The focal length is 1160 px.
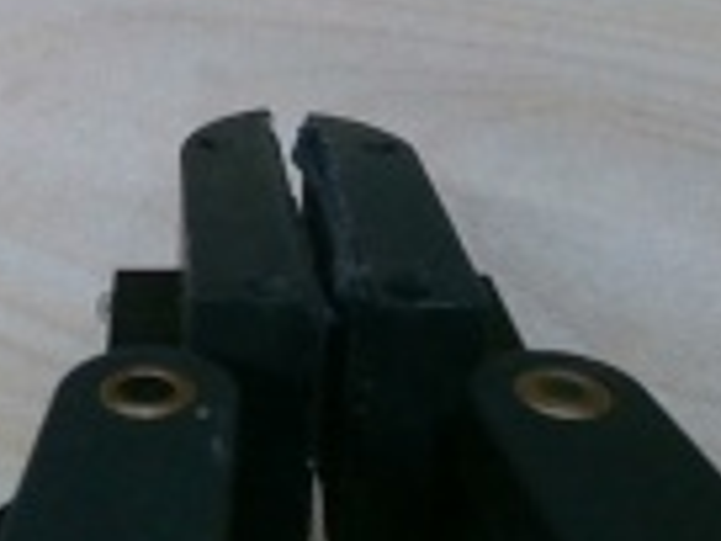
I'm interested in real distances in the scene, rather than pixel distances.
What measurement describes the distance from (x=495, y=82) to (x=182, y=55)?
0.038m

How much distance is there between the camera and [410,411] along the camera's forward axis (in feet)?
0.257

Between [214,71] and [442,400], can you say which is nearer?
[442,400]

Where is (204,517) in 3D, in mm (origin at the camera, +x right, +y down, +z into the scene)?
(-8, 13, 61)

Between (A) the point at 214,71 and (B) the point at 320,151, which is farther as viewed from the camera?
(A) the point at 214,71

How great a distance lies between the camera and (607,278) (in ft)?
0.428

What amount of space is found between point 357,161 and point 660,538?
41 mm

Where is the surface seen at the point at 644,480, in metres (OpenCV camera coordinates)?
(0.015, 0.011, 0.067)

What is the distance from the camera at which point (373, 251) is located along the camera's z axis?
83mm

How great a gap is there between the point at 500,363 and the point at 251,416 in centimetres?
1.7

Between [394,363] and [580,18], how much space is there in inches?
3.10

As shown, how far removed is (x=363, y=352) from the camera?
0.077 metres

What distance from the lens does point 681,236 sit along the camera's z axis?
0.132 meters

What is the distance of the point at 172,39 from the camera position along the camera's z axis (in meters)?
0.142

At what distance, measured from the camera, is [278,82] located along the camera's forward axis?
0.457ft

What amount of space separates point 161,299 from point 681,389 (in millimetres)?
61

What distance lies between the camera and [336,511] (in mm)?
82

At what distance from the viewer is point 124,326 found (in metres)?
0.086

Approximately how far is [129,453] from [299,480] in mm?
18

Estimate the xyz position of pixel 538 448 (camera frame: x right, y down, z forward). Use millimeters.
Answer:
(10, 10, 70)
